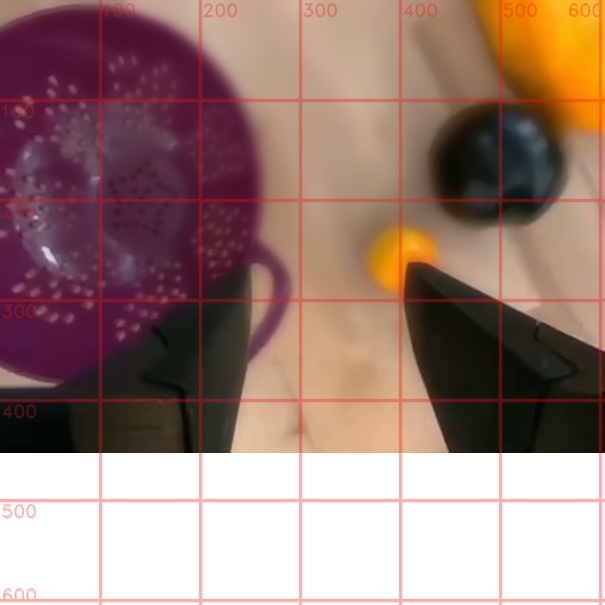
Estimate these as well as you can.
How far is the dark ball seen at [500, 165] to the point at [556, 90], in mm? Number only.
43
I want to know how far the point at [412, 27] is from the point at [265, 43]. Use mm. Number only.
76
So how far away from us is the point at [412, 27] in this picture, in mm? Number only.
245
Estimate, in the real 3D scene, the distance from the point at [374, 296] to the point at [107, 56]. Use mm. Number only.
173
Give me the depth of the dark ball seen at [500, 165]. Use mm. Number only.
200
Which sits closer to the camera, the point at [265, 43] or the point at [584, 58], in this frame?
point at [584, 58]
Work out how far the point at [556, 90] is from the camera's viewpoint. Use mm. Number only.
207
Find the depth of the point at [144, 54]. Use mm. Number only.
220
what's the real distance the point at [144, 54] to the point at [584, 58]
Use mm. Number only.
189
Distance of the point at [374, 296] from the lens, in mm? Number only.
248
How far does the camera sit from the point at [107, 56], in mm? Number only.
222
